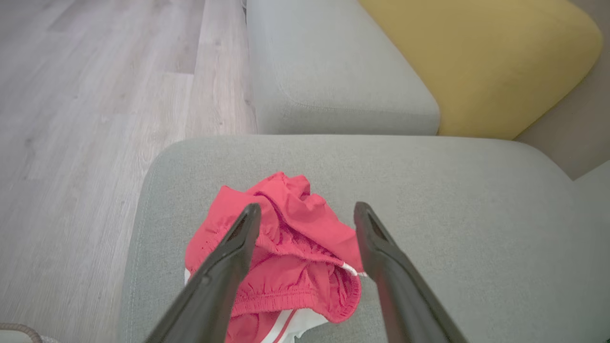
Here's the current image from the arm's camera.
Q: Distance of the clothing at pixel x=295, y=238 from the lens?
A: About 0.274 metres.
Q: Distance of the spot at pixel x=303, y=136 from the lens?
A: About 0.549 metres.
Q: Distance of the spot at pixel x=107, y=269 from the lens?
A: About 0.602 metres.
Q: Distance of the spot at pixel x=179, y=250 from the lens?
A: About 0.337 metres.
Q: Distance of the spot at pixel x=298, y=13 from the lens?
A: About 1.004 metres.
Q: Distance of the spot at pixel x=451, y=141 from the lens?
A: About 0.673 metres.
